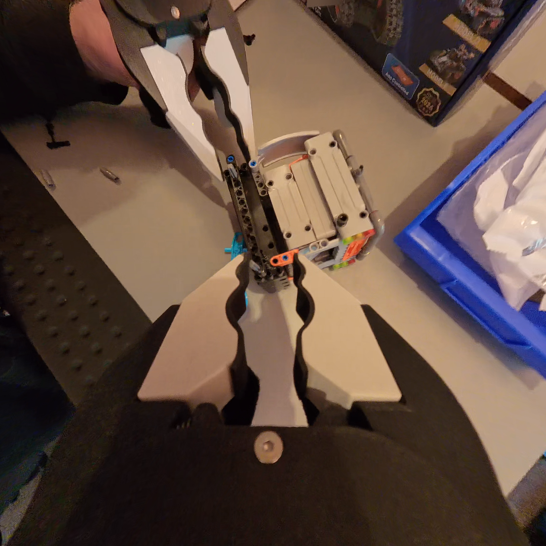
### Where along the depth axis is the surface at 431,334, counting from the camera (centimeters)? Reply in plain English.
Depth: 25.3 cm.

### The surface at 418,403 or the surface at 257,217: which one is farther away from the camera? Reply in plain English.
It would be the surface at 257,217.

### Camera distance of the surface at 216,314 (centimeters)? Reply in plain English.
Roughly 8.7 cm.

